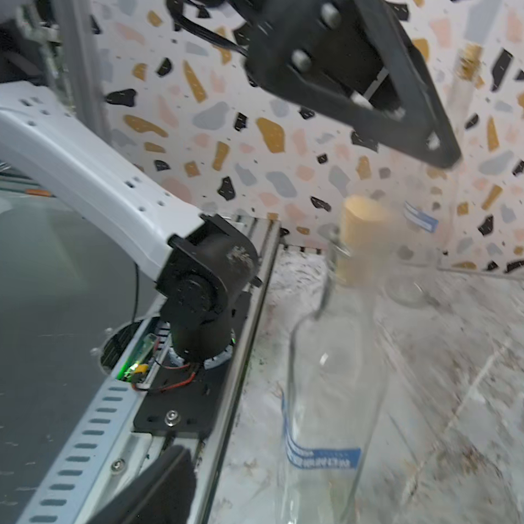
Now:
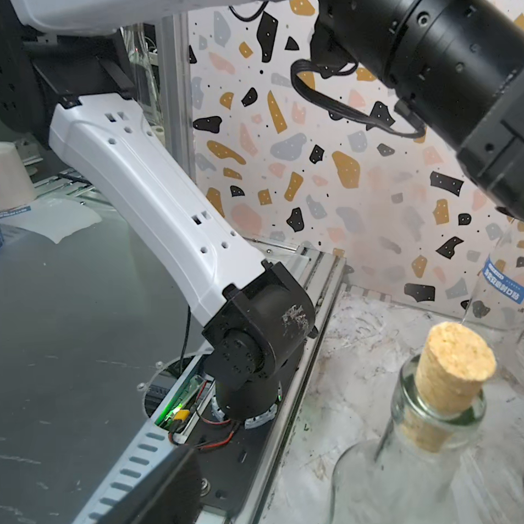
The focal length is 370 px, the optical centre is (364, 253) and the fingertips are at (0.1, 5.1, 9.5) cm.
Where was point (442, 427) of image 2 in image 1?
[361, 259]
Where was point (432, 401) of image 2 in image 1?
[352, 244]
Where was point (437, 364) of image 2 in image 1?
[353, 216]
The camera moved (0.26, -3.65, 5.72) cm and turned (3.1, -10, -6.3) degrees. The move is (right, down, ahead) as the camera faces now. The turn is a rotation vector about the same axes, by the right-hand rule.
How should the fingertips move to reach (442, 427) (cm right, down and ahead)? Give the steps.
Same point in image 1: (361, 259)
Lens distortion: small
Corrected for the turn = (361, 259) rotated by (-3.1, 10, 6.3) degrees = (424, 283)
Disparity in y = 283 - 427 = -144 px
Pixels from centre = 283 - 253 = 30 px
Depth = (focal length * move down - pixels from centre * move ahead) / disparity = (370 * (-3.65) - 30 * 5.72) / (-144) = (-1350.5 - 171.6) / (-144) = -1522.1 / (-144) = 10.6 cm
Right of the camera ~ 2.2 cm
Down from the camera ~ 4.7 cm
Offset = (right, down, depth) - fingertips = (2.2, 4.7, 10.6) - (0.1, 5.1, 9.5) = (2.1, -0.4, 1.1) cm
Would closing now pinch that exact spot? maybe
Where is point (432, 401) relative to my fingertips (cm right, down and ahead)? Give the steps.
Same point in image 1: (352, 244)
Lens distortion: small, but non-square pixels can throw off triangulation
Depth by eye ~ 11.5 cm
Right of the camera ~ 2.1 cm
Down from the camera ~ 4.3 cm
Offset = (right, down, depth) - fingertips = (2.1, 4.3, 11.5) - (0.1, 5.1, 9.5) = (2.0, -0.8, 2.0) cm
Would closing now pinch that exact spot? no
